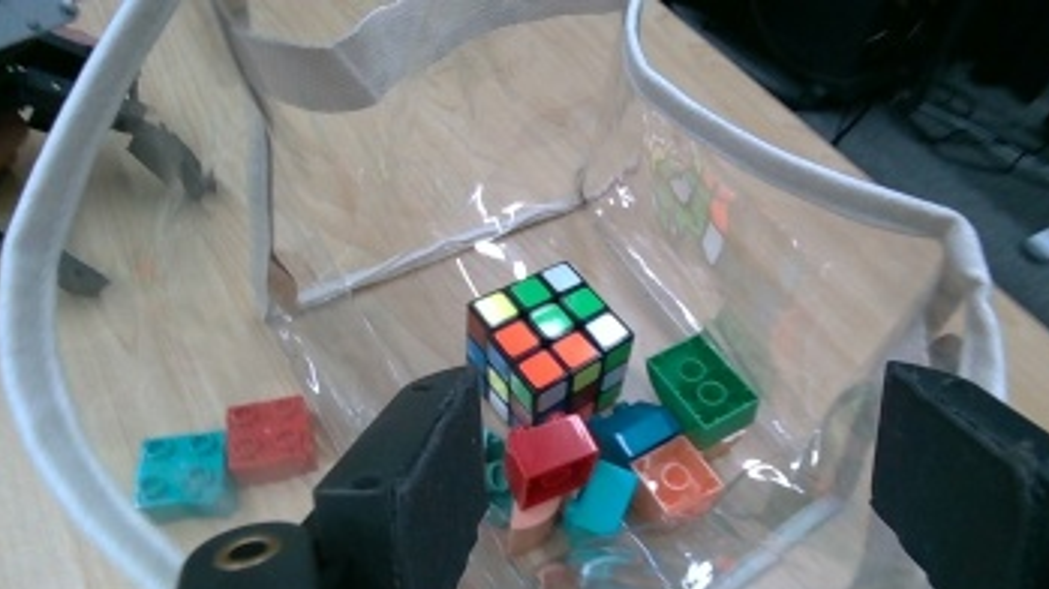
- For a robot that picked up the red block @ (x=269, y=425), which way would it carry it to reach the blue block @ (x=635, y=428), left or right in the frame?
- Right.
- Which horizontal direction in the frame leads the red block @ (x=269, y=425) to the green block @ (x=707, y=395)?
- Right.
